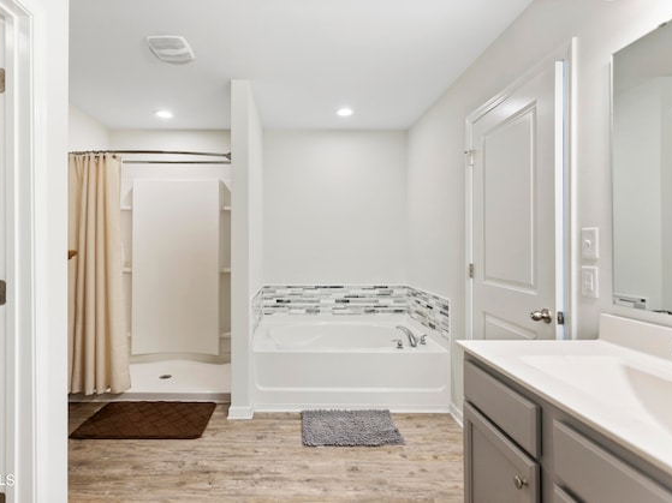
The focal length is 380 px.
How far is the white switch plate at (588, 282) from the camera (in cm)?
144.6
